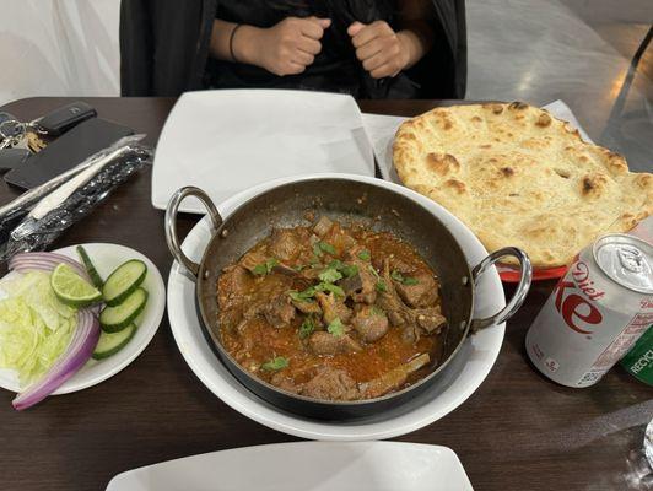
closer: the meat chunk at [408, 313] or the black key fob at [65, 118]	The meat chunk.
the meat chunk at [408, 313] ↔ the cucumber slice at [123, 312] distance	23.0 centimeters.
the surface at [243, 230] depth (from camera)	54.3 centimeters.
the cucumber slice at [123, 312] camera depth	51.4 centimeters.
